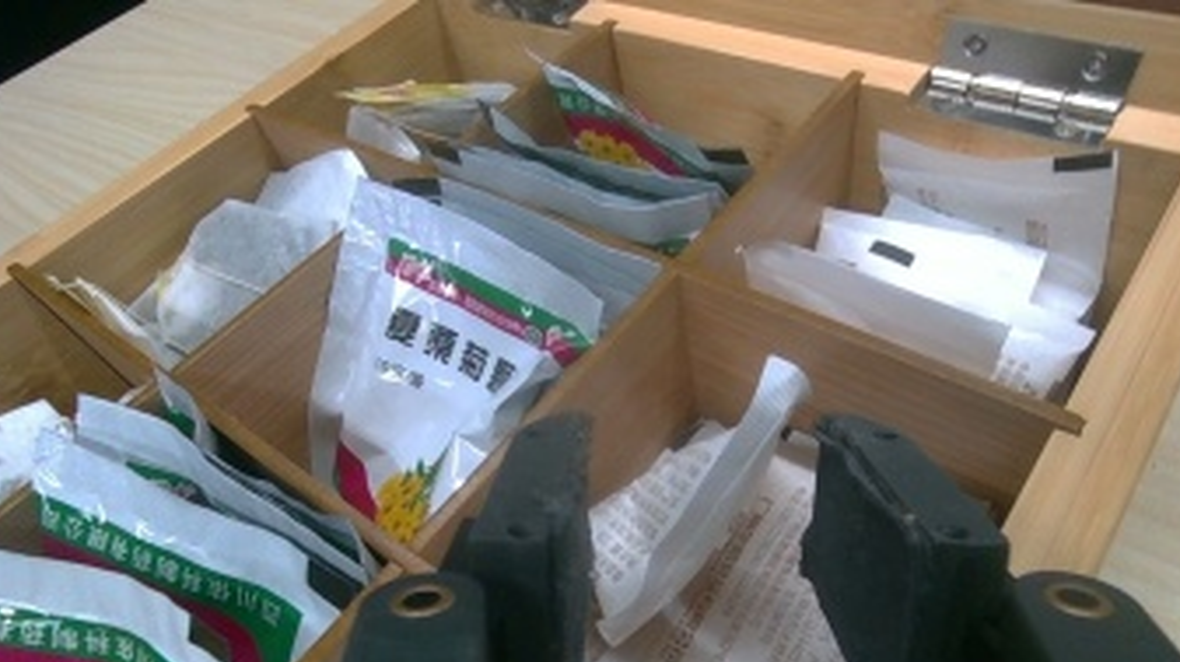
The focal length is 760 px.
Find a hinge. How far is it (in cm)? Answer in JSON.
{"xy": [1034, 82], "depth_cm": 15.5}
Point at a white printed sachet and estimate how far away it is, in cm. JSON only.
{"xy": [460, 320], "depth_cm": 15.4}
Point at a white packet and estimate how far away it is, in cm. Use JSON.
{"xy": [33, 639], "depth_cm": 11.9}
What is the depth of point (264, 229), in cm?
17.9
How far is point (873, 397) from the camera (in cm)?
13.2
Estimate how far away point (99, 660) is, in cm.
11.9
